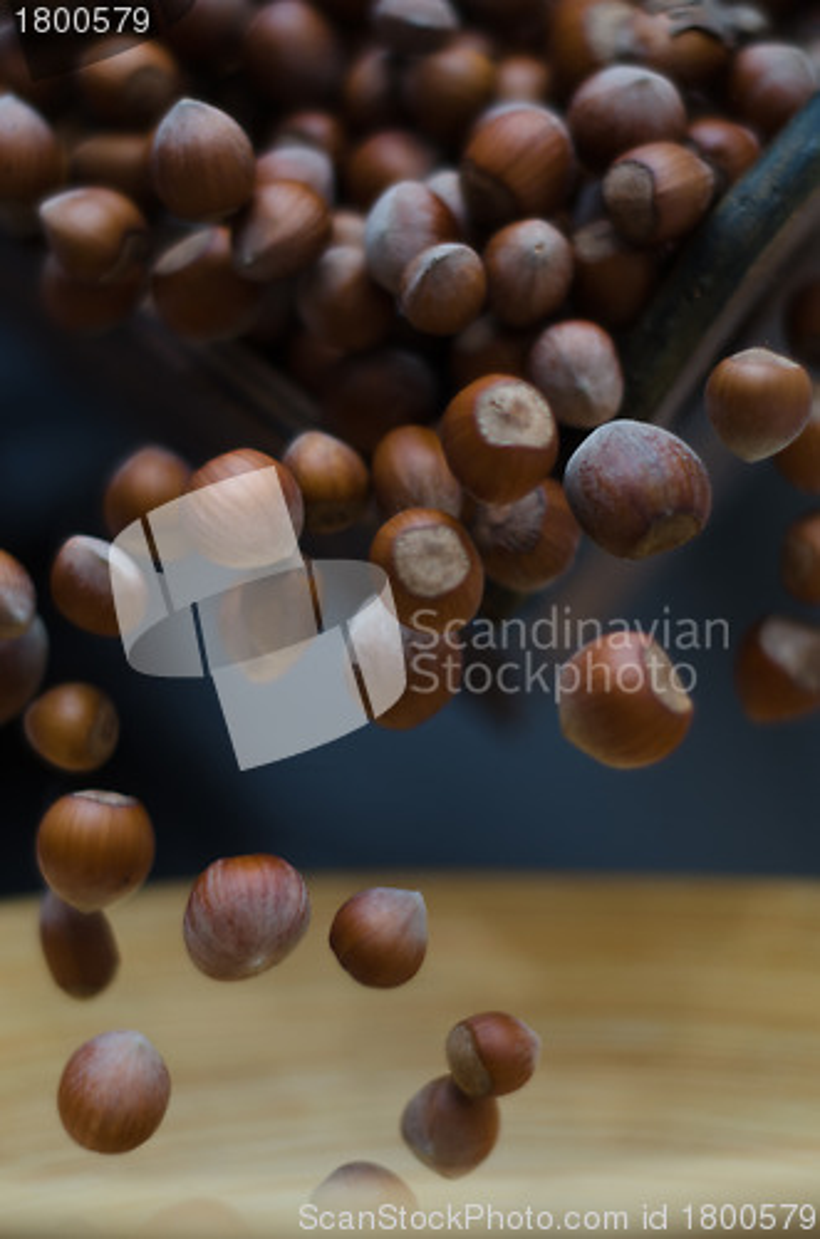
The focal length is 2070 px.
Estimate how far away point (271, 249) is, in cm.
31.1
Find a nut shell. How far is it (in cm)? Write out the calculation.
Pixel: (246, 915)
Edges: (196, 965), (293, 868)
Span in the image = √((293 − 196)² + (965 − 868)²) = 137 px
Real span ≈ 1.9 cm
Distance = focal length × real span ÷ span in the image = 2070 × 1.9 ÷ 137 = 28.7 cm
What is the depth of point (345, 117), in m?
0.351
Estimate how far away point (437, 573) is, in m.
0.284
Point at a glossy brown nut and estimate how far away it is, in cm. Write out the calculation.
Pixel: (637, 489)
Edges: (571, 457), (704, 524)
Span in the image = √((704 − 571)² + (524 − 457)²) = 149 px
Real span ≈ 2.0 cm
Distance = focal length × real span ÷ span in the image = 2070 × 2.0 ÷ 149 = 27.8 cm
